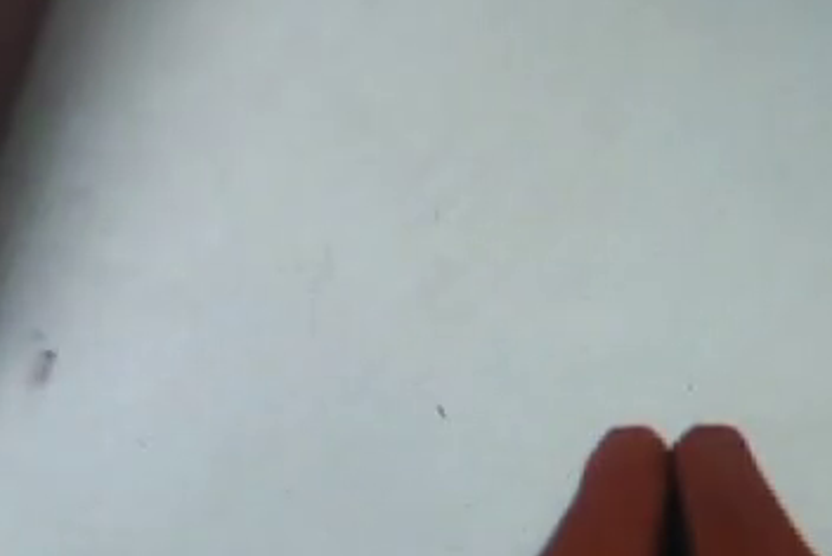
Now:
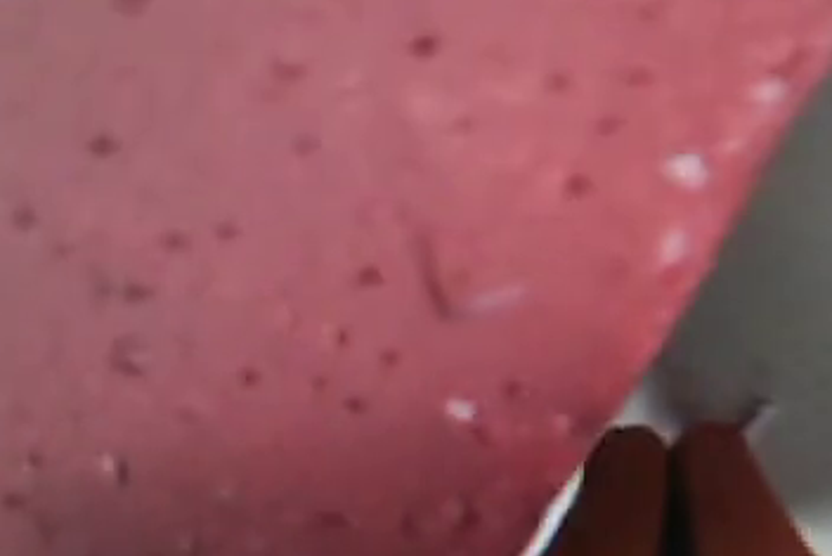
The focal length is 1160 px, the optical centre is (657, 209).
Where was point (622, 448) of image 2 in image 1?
on the gripper
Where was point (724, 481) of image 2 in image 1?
on the gripper
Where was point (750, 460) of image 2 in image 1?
on the gripper
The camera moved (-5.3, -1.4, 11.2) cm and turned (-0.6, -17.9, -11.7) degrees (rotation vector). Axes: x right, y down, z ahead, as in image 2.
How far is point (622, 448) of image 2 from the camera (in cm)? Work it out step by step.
Same point in image 1: it moves with the camera, so can't triangulate
Estimated depth ≈ 11.0 cm
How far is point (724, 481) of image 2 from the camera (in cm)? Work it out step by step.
Same point in image 1: it moves with the camera, so can't triangulate
Estimated depth ≈ 10.1 cm
